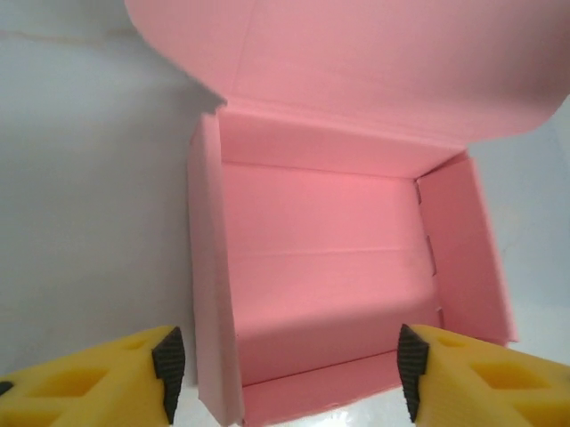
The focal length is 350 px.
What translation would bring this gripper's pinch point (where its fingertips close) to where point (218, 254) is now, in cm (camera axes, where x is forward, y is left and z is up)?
(1.5, 2.2, 2.2)

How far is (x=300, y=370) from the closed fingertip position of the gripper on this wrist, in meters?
0.078

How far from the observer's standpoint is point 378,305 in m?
0.192

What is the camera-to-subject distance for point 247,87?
127mm

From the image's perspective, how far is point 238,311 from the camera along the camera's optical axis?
0.154 m

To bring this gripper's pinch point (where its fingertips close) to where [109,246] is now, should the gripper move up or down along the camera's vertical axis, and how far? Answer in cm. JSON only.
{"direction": "up", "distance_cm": 2.2}

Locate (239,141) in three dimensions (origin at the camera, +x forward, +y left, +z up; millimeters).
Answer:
(150, 20, 31)

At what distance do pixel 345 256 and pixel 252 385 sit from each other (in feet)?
0.258

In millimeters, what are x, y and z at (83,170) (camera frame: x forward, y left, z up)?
(136, 79, 17)

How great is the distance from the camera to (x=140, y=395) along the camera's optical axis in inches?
2.73

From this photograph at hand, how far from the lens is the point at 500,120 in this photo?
0.600 feet

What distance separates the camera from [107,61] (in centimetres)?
14.9

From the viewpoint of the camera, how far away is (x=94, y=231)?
0.133 m

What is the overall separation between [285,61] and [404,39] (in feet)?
0.150

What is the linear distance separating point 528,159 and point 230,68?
0.301 m

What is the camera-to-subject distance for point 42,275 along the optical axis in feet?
0.402

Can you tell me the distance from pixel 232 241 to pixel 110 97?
8.0cm

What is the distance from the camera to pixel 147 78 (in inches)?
6.15

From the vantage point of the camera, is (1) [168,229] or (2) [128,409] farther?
(1) [168,229]

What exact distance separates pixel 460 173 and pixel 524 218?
5.14 inches

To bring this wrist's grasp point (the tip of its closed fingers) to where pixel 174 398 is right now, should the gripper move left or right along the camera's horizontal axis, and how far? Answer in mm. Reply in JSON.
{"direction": "left", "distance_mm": 30}

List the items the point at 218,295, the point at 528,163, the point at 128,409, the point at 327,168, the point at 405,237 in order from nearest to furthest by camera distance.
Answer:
the point at 128,409
the point at 218,295
the point at 327,168
the point at 405,237
the point at 528,163

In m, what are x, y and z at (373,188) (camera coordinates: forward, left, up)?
(0.209, -0.053, 0.015)

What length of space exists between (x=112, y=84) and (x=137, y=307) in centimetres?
9.4

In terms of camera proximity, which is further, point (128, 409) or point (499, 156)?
point (499, 156)

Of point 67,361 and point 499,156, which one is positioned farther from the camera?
point 499,156

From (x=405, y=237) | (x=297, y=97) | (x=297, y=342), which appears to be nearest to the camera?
(x=297, y=97)
